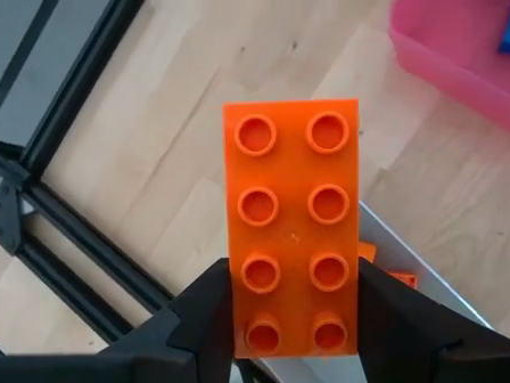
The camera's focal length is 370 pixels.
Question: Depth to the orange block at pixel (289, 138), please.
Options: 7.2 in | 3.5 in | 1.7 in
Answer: 3.5 in

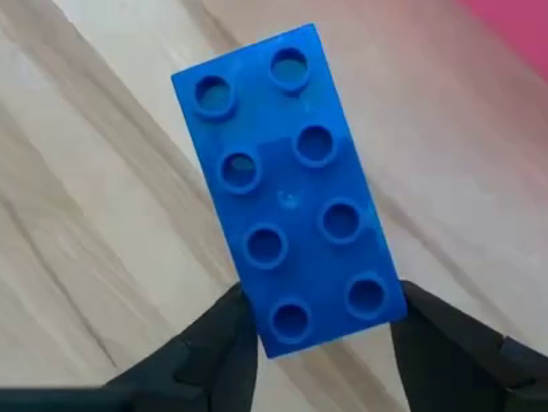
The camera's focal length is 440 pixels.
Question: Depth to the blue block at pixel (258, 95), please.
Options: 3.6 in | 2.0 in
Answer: 3.6 in

